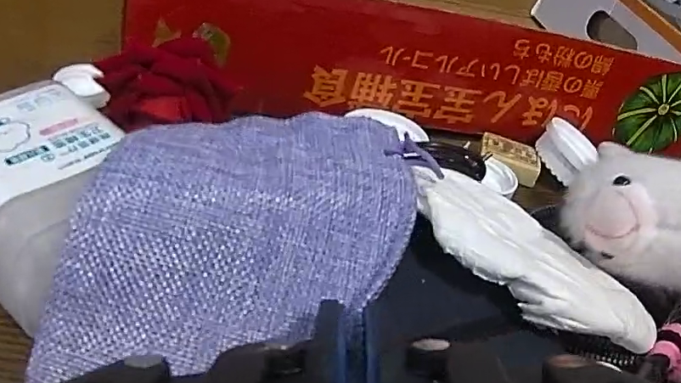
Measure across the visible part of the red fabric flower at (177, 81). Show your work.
True size ≈ 4.8 cm
Endpoints: (104, 89), (227, 77)
Apparent size = √((227 - 104)² + (89 - 77)²) = 124 px
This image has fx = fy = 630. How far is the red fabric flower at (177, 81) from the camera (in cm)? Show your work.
Depth = focal length × true size / apparent size = 630 × 4.8 / 124 = 24.4 cm
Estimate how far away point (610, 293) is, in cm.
18.4
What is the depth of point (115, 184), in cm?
15.5
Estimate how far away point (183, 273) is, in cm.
15.1
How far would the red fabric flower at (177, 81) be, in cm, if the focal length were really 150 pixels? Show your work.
Depth = focal length × true size / apparent size = 150 × 4.8 / 124 = 5.8 cm
